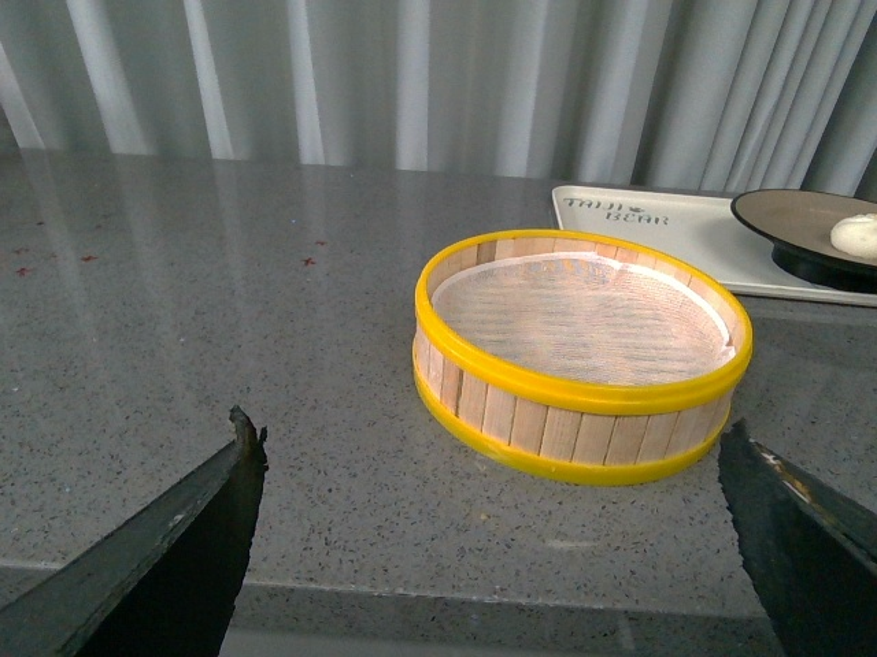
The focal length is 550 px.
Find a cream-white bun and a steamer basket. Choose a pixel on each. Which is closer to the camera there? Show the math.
Cream-white bun: pixel (854, 233), depth ≈ 51.2 cm
Steamer basket: pixel (546, 424), depth ≈ 28.7 cm
Compare the depths: 28.7 < 51.2
Closer to the camera: steamer basket
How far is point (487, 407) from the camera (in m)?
0.301
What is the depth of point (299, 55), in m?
0.723
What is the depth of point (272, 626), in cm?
25.1
